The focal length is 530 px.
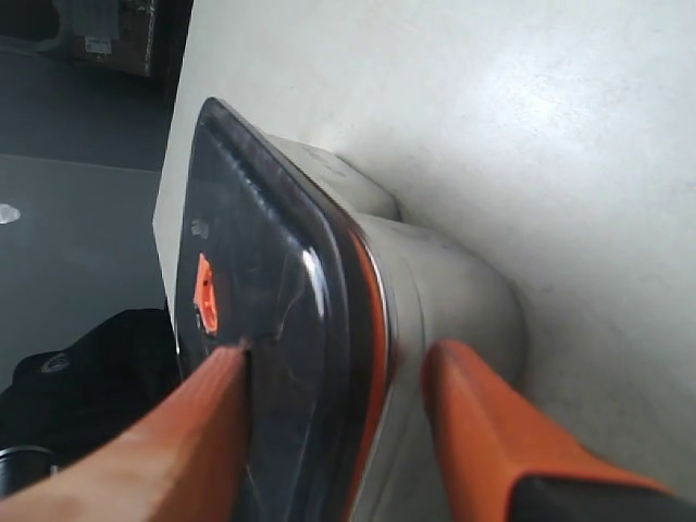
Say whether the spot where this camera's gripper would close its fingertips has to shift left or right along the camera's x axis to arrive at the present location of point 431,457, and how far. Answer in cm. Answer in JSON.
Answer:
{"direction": "right", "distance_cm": 2.6}

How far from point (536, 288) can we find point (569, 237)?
20 mm

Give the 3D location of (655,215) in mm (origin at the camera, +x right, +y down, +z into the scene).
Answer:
(81, -6, 143)

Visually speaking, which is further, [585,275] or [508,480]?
[585,275]

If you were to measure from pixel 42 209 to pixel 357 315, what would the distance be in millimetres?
1605

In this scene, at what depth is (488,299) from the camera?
0.17 metres

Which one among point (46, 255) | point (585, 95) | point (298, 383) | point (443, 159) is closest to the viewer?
point (298, 383)

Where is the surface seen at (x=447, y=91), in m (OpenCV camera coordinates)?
(0.042, -0.062, 0.226)

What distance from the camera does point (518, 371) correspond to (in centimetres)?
17.7

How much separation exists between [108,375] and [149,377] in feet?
0.42

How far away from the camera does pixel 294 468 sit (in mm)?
141

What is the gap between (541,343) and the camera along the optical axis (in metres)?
0.17

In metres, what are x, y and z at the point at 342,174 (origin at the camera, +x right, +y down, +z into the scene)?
(-0.002, -0.030, 0.249)

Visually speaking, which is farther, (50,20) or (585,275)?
(50,20)

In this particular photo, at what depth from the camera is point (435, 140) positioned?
9.03 inches

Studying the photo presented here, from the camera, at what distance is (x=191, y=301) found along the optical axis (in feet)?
0.86

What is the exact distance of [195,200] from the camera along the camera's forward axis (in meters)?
0.27

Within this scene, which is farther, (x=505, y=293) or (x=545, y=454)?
(x=505, y=293)

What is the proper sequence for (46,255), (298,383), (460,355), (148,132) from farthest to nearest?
(148,132), (46,255), (298,383), (460,355)

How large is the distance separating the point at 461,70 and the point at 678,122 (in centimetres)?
9.6

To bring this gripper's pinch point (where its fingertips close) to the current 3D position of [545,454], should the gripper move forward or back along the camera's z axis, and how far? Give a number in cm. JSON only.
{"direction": "back", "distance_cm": 4.5}

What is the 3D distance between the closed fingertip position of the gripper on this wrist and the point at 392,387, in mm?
21

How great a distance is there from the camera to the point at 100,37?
6.383ft

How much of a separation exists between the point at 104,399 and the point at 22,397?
0.20 meters

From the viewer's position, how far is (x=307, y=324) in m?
0.14

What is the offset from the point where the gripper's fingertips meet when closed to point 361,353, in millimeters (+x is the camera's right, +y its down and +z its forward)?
(4, -4, 8)

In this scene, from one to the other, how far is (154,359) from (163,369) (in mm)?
34
